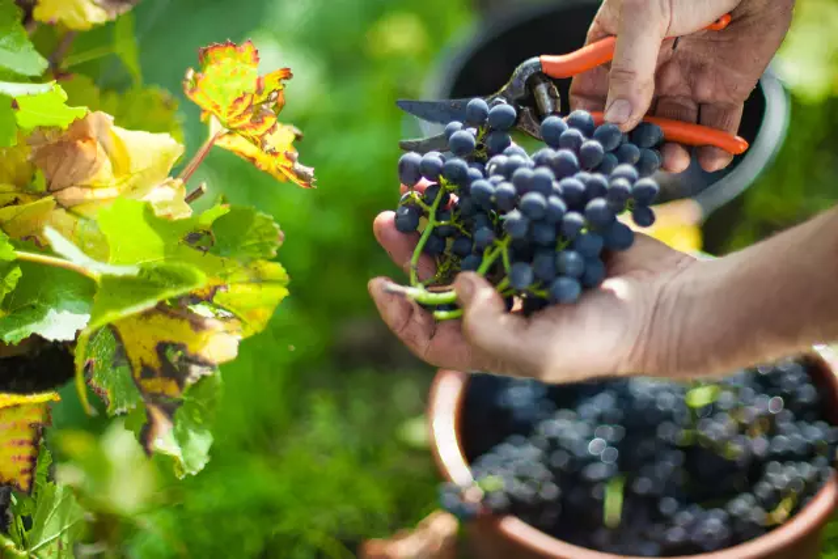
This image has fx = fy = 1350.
Question: I'm trying to tell which is farther from the camera, the bunch of grapes at (527, 206) or the pruning shears at (546, 101).
Answer: pruning shears

Question: Judging by the image, how wide do you think the pruning shears at (546, 101) is? Report lengths in meters. A rough figure will do. Leave out the unit.
Answer: 0.05

Question: Measure the pruning shears at (546, 101) for me, longest side. Report lengths in meters. A rough figure will do. Leave out the unit.
Answer: 0.21

Question: Tell me if the bunch of grapes at (527, 206) would slide into a 0.19 meters opening without touching the sides. (yes/no)
Answer: Yes.

